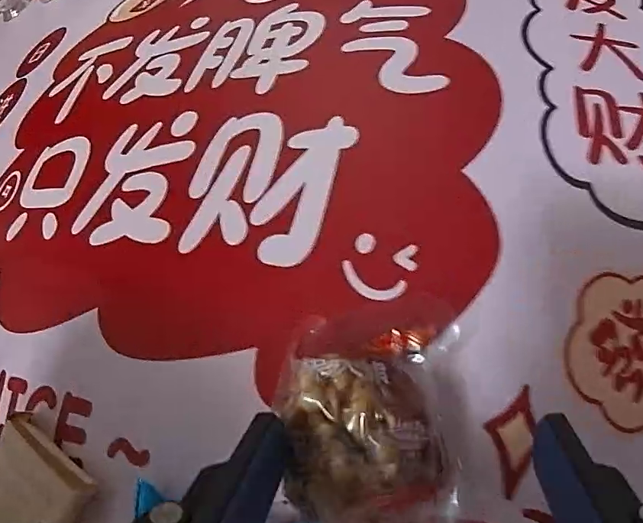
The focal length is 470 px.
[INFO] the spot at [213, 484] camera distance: 86 mm
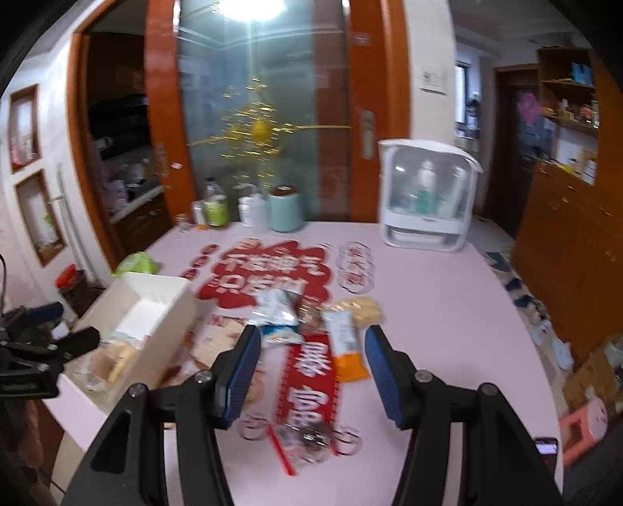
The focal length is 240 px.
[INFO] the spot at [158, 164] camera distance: 792 mm
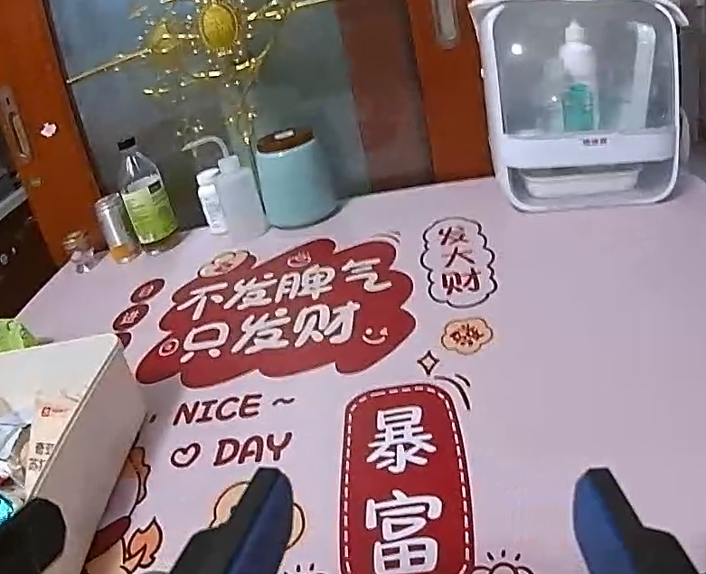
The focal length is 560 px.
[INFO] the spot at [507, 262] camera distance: 622 mm
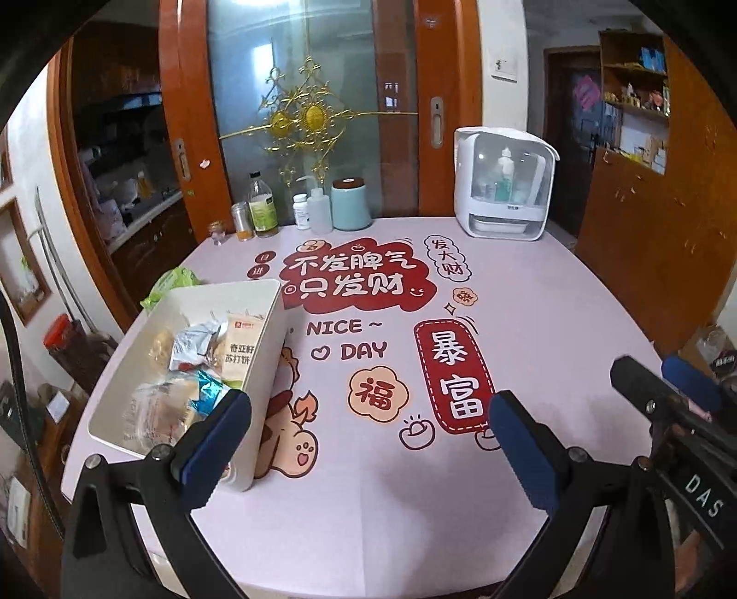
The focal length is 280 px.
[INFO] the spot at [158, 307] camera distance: 406 mm
